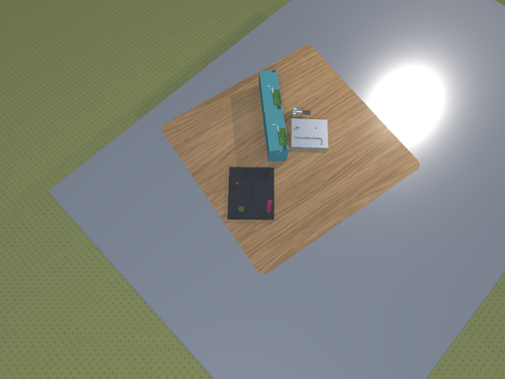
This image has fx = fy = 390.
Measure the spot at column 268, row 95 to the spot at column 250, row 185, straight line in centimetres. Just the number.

22

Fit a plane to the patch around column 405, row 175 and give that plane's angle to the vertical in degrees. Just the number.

89

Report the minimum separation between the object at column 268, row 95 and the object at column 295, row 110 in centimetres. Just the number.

3

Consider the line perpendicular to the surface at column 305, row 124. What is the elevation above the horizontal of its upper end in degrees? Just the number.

90

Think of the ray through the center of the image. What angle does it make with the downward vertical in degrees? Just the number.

22

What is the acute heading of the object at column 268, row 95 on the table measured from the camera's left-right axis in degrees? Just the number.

84

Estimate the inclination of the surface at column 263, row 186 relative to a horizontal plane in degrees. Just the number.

0

